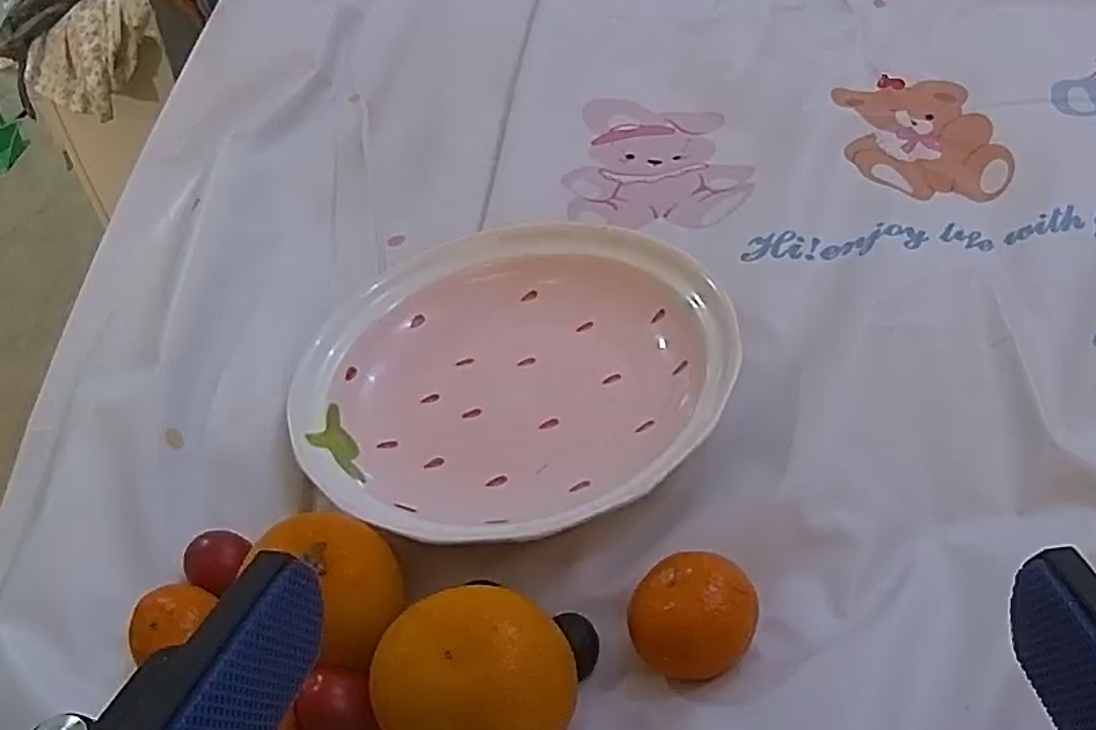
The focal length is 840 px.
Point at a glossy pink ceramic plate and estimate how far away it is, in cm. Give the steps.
Position in the image: (703, 321)
Opposite edges: (296, 459), (734, 312)
Size in pixels = sqrt((734 - 296)**2 + (459 - 312)**2) = 462 px
Real size ~ 19.9 cm
Depth = focal length * real size / size in pixels = 840 * 19.9 / 462 = 36.2 cm
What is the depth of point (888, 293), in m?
0.39
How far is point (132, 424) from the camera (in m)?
0.33
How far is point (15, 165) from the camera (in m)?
1.93
